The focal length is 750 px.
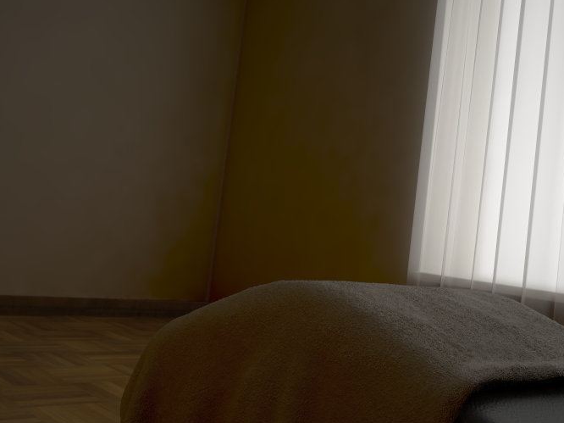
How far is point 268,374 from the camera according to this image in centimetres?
127

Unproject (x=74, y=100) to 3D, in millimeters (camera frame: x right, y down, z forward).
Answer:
(-1148, -617, 4168)

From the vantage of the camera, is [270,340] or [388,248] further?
[388,248]

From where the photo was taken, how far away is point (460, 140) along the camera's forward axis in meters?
3.31

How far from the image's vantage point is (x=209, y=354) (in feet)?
4.69

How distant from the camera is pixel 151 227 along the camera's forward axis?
14.8ft

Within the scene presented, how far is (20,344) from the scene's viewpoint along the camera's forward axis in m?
3.21

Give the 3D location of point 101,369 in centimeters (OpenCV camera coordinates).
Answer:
(-68, 59, 290)

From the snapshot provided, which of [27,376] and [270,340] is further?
[27,376]

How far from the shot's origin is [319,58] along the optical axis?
4.24 meters

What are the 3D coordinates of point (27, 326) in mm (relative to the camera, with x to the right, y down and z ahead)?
(-1217, 548, 3682)

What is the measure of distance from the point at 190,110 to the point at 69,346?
1.84 metres

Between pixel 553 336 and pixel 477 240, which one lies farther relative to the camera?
pixel 477 240

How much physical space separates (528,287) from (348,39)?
1.78m

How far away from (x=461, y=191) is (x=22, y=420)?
6.51 feet

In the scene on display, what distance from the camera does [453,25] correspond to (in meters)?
3.39

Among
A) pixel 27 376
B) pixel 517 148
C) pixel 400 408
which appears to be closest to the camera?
pixel 400 408

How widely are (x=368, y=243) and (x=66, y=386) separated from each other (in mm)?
1743

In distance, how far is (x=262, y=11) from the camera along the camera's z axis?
15.5ft

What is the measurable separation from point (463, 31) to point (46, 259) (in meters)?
2.49

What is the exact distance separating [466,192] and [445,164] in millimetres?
197

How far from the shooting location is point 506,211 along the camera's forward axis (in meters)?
3.07

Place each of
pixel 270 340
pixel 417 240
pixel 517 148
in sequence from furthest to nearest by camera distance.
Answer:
pixel 417 240, pixel 517 148, pixel 270 340
